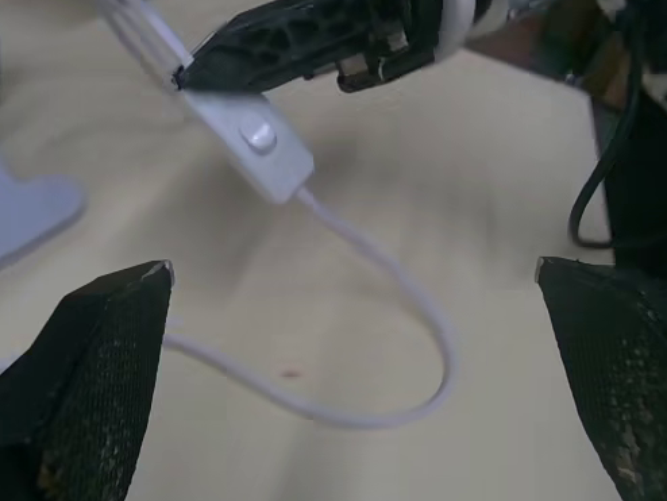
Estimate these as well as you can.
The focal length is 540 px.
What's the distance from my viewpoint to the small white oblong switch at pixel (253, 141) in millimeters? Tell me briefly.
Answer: Depth: 198 millimeters.
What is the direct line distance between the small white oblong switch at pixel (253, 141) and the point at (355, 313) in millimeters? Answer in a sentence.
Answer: That's roughly 106 millimeters.
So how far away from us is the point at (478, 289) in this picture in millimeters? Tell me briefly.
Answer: Somewhere near 298 millimeters.
